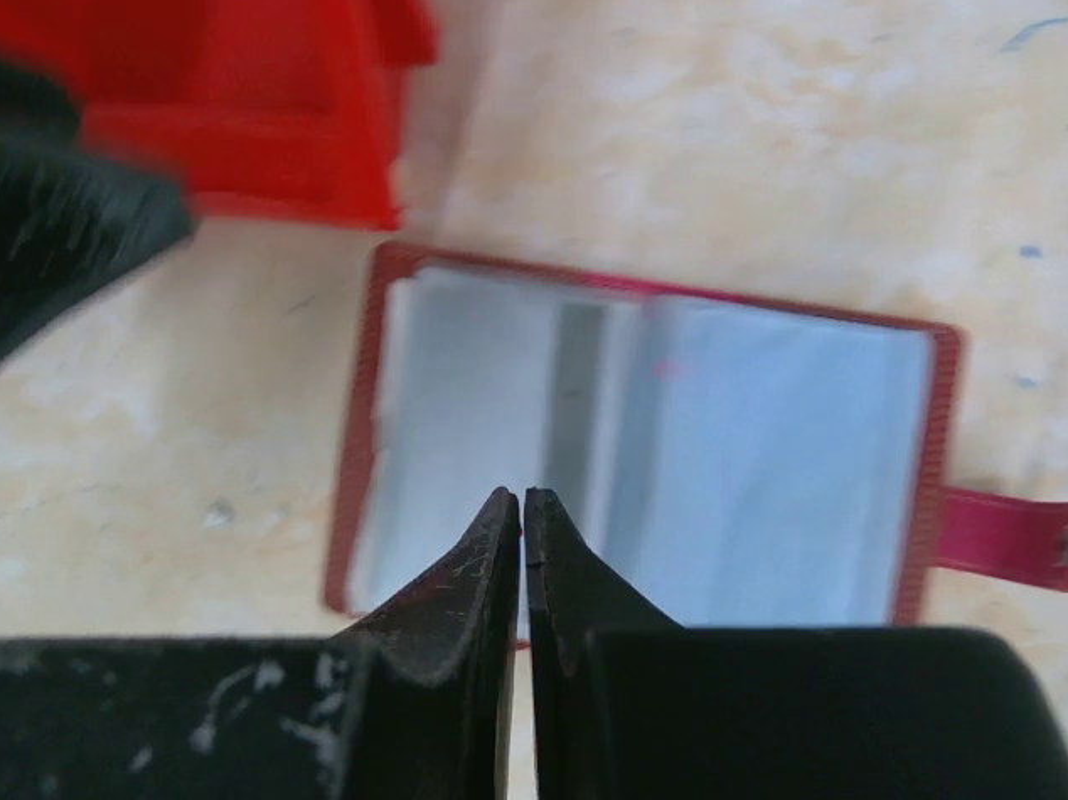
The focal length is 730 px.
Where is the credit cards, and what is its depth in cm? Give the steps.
Location: (790, 464)
Edge pixels: (345, 424), (939, 507)
Size in pixels = √((939 − 345)² + (507 − 424)²) = 600 px
True size ≈ 16.2 cm
Distance = focal length × true size / size in pixels = 730 × 16.2 / 600 = 19.7 cm
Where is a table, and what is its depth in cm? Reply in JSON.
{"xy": [774, 160], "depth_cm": 19.6}
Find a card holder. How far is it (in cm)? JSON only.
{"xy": [672, 430], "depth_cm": 18.7}
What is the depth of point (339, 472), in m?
0.21
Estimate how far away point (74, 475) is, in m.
0.21
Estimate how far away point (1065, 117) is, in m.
0.19
